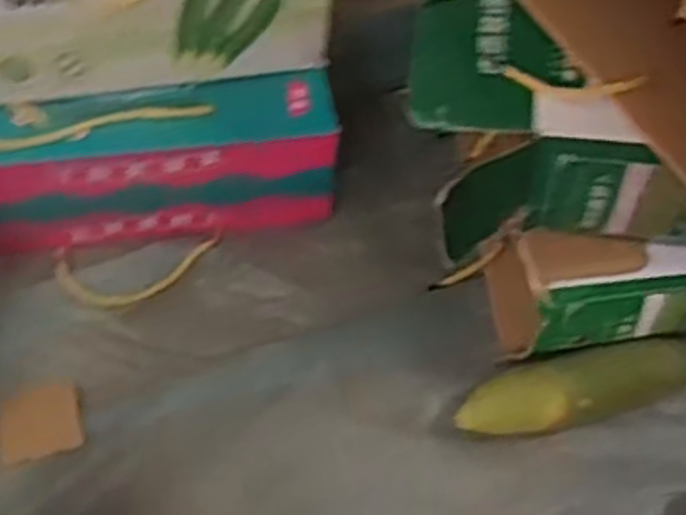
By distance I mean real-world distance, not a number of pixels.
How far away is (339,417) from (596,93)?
332 millimetres

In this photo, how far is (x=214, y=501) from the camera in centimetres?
79.5

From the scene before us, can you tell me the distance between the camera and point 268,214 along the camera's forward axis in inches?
34.78

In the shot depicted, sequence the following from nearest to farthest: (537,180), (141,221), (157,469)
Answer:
1. (537,180)
2. (157,469)
3. (141,221)

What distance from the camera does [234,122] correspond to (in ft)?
2.69

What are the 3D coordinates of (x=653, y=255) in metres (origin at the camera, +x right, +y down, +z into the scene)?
(0.253, -0.001, 0.809)

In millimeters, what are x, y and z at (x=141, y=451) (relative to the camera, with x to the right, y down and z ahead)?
(-163, 157, 798)

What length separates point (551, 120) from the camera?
685 mm

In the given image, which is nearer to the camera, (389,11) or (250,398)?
(250,398)

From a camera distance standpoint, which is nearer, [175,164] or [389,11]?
[175,164]

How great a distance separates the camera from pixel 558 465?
2.766 feet

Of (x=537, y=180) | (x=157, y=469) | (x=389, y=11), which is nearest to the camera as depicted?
(x=537, y=180)

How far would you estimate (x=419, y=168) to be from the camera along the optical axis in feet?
3.38

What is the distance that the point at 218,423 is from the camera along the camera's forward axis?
81.0cm

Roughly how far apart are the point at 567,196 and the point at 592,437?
0.798ft

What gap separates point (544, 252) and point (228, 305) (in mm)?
301

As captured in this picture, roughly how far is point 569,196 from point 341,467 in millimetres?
286

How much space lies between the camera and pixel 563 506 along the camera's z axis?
831 millimetres

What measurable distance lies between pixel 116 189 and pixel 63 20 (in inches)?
5.62

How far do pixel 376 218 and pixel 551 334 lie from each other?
0.660 feet

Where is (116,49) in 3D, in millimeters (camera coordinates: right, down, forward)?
(-179, -165, 778)

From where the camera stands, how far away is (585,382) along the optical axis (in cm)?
82.2

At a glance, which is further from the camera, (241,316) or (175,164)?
(241,316)
